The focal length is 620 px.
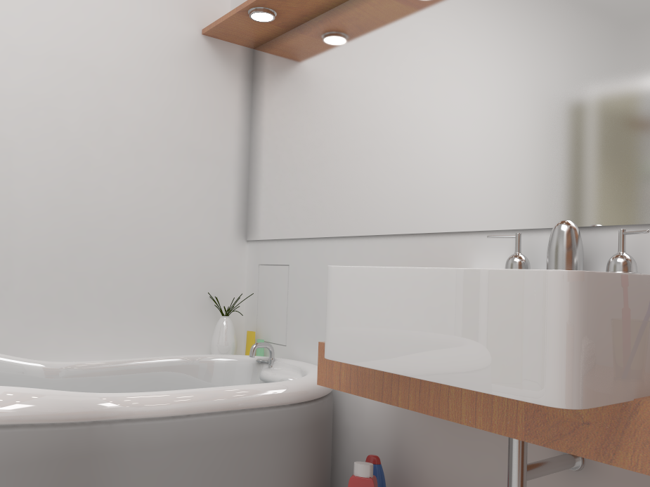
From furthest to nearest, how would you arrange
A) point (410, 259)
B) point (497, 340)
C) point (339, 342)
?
point (410, 259)
point (339, 342)
point (497, 340)

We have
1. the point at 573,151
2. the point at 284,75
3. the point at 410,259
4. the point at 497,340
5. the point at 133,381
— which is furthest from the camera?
the point at 284,75

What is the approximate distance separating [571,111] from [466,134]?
0.33 metres

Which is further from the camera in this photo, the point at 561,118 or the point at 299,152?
the point at 299,152

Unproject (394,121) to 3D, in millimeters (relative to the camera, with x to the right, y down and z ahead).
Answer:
(233, -411, 2095)

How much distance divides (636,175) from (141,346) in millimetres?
1909

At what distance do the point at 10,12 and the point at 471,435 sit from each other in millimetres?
2138

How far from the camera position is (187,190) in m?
2.66

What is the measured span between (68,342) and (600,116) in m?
1.96

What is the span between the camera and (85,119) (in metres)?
2.41

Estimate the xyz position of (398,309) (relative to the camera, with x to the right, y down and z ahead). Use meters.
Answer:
(0.15, 0.14, 1.27)

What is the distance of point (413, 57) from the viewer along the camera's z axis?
204 centimetres

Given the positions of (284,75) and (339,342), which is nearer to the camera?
(339,342)

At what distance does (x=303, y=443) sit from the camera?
1900 millimetres

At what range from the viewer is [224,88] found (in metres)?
2.78

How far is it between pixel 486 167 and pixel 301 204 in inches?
35.8

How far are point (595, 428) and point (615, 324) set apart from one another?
21cm

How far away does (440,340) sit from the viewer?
3.84ft

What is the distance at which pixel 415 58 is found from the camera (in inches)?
80.1

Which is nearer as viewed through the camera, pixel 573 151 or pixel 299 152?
pixel 573 151

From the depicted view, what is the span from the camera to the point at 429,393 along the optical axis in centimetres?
144

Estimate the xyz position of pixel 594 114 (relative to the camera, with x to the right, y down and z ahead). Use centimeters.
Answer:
(66, -32, 153)

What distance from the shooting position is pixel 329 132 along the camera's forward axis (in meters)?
2.38
